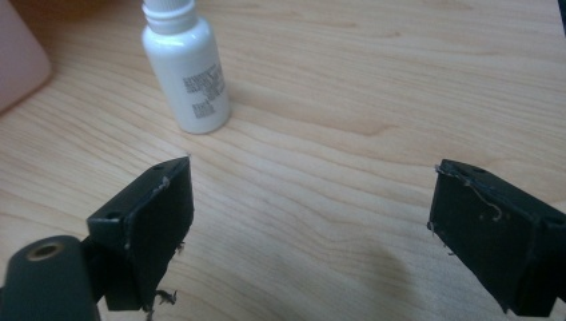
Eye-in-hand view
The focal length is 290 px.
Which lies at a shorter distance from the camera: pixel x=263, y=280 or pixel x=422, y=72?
That's pixel x=263, y=280.
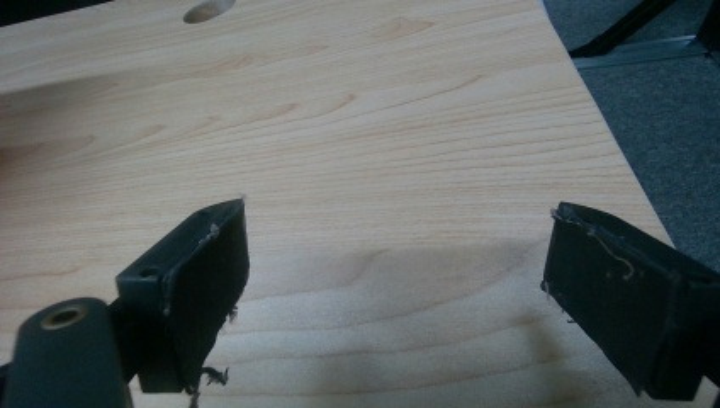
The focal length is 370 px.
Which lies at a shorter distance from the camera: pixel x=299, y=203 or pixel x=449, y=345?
That's pixel x=449, y=345.
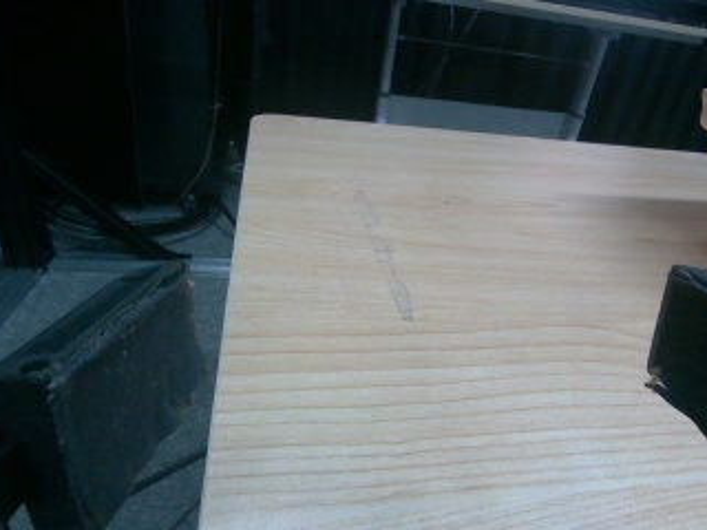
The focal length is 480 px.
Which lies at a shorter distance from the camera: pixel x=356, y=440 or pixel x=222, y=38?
That's pixel x=356, y=440.
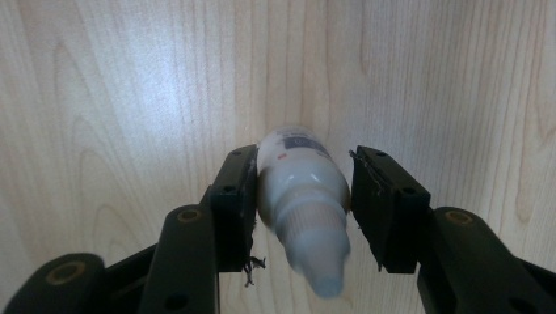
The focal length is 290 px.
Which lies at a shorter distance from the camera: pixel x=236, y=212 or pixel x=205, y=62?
That's pixel x=236, y=212.
